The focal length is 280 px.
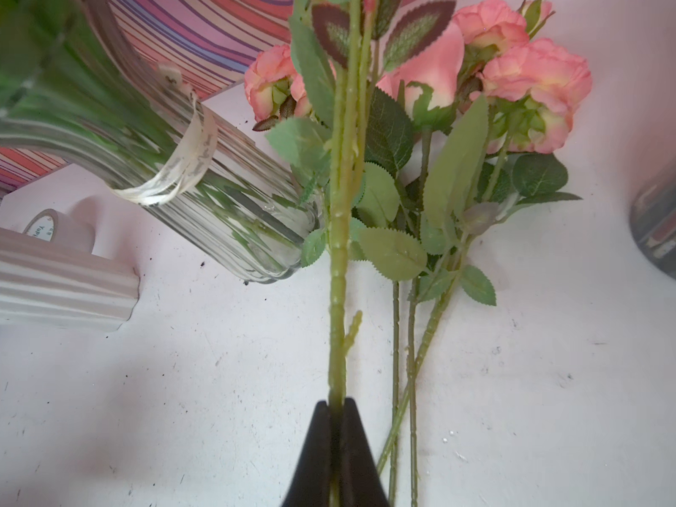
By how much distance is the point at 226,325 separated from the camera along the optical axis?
29.2 centimetres

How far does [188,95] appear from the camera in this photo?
0.163 m

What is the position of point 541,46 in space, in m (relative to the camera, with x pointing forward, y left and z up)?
(0.190, -0.138, 0.130)

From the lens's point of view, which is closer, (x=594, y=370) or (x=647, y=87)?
(x=594, y=370)

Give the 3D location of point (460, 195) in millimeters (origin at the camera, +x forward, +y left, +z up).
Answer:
(184, -80, 35)

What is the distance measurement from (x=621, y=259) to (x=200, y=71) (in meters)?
0.534

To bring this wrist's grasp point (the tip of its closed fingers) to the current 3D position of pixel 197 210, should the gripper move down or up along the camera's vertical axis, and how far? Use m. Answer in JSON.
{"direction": "up", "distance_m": 0.077}

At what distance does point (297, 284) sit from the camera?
0.277 metres

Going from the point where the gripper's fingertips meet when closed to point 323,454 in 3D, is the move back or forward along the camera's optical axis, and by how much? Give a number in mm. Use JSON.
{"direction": "back", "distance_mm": 26}

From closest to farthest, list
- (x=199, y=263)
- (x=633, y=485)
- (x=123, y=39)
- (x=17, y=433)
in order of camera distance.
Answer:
(x=123, y=39) < (x=633, y=485) < (x=199, y=263) < (x=17, y=433)

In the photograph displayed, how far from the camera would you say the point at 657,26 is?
224 mm

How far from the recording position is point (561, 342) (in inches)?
7.40

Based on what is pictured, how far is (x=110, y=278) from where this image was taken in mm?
328

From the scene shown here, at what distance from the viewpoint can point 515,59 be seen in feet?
0.627

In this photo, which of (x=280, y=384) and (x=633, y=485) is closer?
(x=633, y=485)

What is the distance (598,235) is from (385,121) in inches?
6.60

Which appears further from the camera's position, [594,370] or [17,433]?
[17,433]

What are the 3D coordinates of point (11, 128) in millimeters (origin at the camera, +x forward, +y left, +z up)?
(109, 126, 45)

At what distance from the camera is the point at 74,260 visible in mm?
301

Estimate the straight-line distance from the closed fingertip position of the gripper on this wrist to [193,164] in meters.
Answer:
0.144

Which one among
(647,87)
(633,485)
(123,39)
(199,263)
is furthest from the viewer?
(199,263)

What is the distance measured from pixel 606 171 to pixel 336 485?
0.867 ft

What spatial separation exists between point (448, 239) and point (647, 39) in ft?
0.755

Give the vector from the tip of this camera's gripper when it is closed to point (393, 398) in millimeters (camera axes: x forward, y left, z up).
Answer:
(119, -41, -52)

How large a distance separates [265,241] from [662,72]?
32.8 centimetres

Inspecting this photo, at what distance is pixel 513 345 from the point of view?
197 millimetres

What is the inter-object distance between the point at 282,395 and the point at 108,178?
0.195 meters
